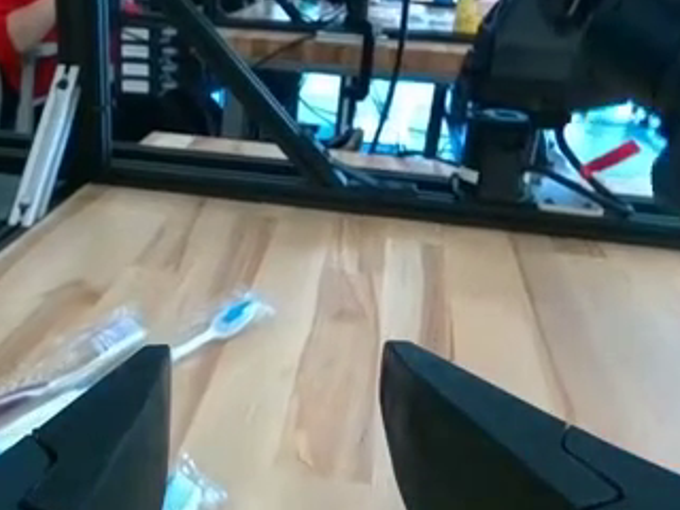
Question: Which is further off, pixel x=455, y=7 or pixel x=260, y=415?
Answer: pixel x=455, y=7

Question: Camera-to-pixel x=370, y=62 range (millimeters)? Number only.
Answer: 1517

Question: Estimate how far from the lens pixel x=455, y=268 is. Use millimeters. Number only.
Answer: 526

